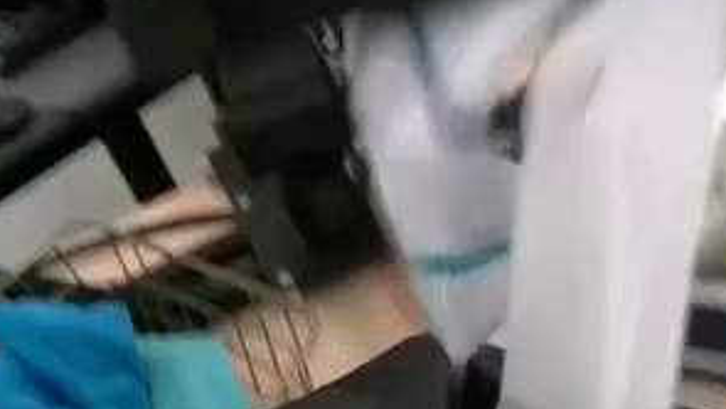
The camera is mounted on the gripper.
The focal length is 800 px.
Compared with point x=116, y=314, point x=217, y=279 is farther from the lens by 21.3 centimeters.
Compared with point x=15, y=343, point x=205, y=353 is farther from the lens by 7.3 centimeters.
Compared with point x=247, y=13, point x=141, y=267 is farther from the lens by 54.9 centimeters.
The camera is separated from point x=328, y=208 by 59.0 centimeters.
